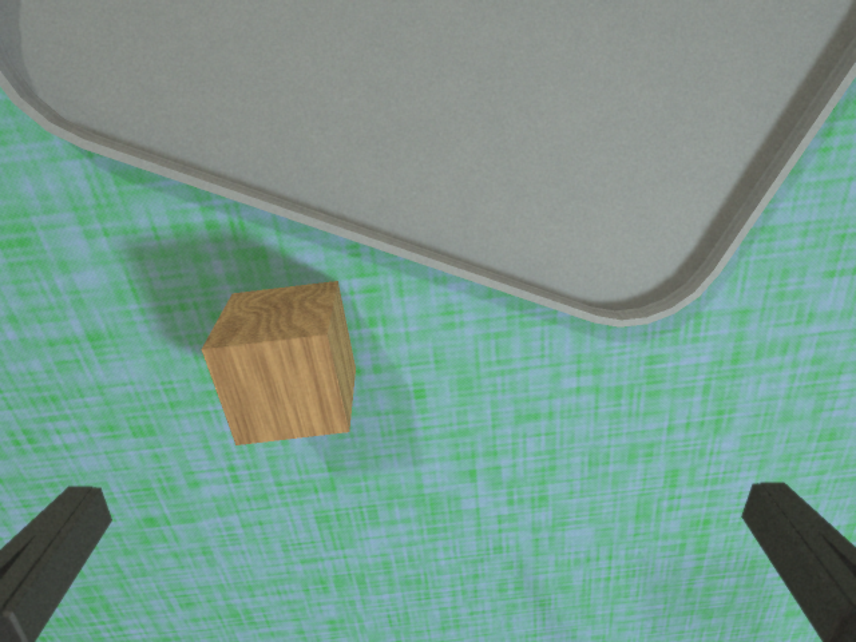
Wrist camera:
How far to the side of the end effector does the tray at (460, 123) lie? 1.3 cm to the right
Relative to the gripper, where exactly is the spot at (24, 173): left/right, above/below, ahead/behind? 14.8 cm to the left; 1.6 cm up; 14.8 cm forward
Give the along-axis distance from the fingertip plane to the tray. roughly 15.2 cm
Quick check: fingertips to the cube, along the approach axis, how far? roughly 11.0 cm
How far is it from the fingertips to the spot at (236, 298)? roughly 17.0 cm
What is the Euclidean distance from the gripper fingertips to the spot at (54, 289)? roughly 21.6 cm
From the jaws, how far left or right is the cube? 5.1 cm to the left
